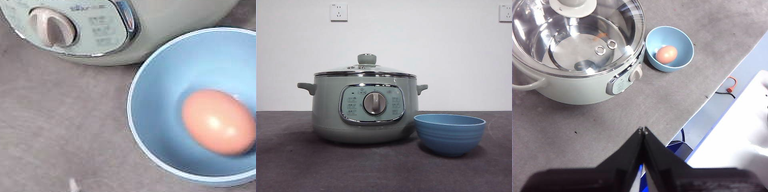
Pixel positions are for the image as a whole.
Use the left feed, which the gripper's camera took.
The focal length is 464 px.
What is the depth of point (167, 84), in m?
0.366
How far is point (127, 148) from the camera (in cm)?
38.5
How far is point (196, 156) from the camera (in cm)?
35.0
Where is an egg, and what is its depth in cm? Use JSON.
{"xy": [217, 122], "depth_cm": 33.1}
